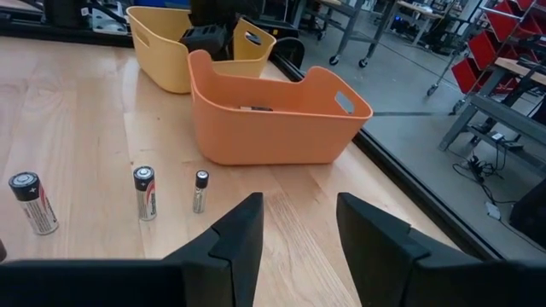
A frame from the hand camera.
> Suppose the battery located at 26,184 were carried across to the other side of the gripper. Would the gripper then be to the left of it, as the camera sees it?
yes
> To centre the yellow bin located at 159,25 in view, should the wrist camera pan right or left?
left
